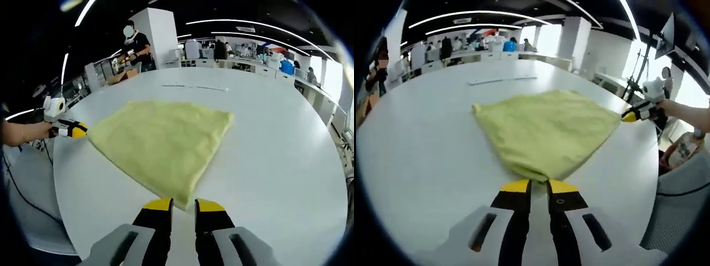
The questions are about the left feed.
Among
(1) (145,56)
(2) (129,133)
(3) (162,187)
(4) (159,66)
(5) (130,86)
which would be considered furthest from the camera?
(4) (159,66)

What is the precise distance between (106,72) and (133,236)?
6.074 m

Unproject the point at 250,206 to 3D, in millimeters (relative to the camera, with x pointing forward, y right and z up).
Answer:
(106, 81, -74)

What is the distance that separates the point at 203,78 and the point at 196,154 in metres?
0.506

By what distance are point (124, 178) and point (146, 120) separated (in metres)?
0.155

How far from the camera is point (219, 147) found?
18.0 cm

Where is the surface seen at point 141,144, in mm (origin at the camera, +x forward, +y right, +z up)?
(208, -74, -2)

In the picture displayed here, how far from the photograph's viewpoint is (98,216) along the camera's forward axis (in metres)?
0.112

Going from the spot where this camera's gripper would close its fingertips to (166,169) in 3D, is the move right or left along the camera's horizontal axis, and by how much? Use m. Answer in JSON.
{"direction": "left", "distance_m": 0.034}

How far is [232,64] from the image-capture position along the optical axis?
344.7 cm

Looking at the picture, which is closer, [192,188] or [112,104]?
[192,188]

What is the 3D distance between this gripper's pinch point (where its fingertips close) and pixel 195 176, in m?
0.026

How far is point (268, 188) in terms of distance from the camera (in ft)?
0.380

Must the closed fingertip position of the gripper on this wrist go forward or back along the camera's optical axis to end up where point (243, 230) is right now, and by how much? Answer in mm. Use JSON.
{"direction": "back", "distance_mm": 80}

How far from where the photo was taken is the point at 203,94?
35.3 cm

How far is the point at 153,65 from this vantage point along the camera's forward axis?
2.230 metres

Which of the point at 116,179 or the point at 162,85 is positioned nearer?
the point at 116,179

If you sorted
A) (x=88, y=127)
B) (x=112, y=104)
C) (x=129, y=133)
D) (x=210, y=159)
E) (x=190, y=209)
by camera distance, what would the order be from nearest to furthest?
(x=190, y=209), (x=210, y=159), (x=129, y=133), (x=88, y=127), (x=112, y=104)

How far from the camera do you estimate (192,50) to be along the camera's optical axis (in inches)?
70.09

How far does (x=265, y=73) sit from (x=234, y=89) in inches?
73.86

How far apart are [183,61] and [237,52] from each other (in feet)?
12.341

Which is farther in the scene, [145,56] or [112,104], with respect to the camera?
[145,56]

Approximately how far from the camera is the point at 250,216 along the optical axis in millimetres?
97

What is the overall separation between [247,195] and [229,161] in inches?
2.23

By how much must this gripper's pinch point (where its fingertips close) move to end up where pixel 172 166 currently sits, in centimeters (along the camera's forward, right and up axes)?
(3.7, -2.5, 2.3)

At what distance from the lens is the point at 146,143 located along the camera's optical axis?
0.684 feet

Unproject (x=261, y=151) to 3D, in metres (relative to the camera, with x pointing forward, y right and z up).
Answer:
(0.160, 0.129, -0.014)
